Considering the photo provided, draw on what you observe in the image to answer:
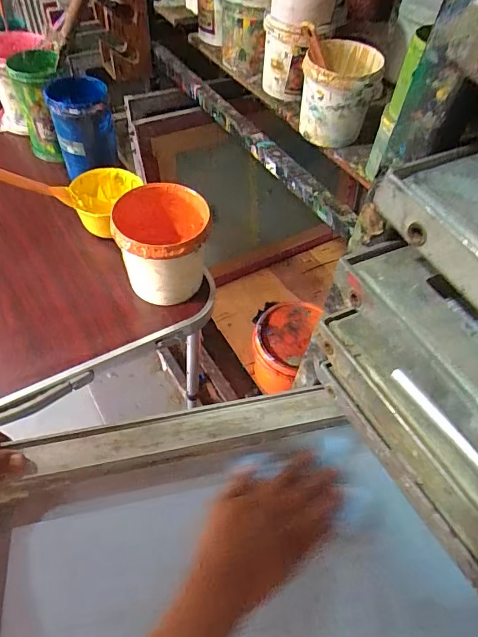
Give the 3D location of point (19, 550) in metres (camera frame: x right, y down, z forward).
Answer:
(-0.203, 0.214, 0.391)

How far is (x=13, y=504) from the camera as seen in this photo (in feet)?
1.360

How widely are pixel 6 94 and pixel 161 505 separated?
772 mm

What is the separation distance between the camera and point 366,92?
651 mm

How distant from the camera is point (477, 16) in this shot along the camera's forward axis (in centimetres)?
17.2

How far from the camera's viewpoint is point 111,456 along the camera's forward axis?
1.373 feet

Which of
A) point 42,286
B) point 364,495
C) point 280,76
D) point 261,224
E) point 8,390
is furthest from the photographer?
point 261,224

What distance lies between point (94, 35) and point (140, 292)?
89.7cm

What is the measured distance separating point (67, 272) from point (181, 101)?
57.8cm

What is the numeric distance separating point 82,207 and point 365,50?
523 mm

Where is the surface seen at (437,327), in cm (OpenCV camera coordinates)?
(11.7, 0.5, 25.1)

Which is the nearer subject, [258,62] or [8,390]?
[8,390]

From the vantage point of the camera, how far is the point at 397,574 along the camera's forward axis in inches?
15.46

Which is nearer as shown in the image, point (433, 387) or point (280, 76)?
point (433, 387)

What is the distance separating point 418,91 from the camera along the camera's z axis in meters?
0.230

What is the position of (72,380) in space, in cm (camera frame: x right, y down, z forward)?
(-21.2, 7.9, 53.9)

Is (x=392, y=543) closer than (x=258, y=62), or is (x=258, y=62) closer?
(x=392, y=543)

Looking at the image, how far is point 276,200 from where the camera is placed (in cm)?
126.9

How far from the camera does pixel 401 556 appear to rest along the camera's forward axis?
0.402m

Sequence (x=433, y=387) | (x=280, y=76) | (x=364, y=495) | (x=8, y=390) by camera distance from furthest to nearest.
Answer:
(x=280, y=76) > (x=8, y=390) > (x=364, y=495) > (x=433, y=387)

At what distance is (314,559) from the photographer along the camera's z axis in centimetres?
38.7

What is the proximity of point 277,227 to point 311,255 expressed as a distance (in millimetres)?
169

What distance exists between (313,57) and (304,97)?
0.061m
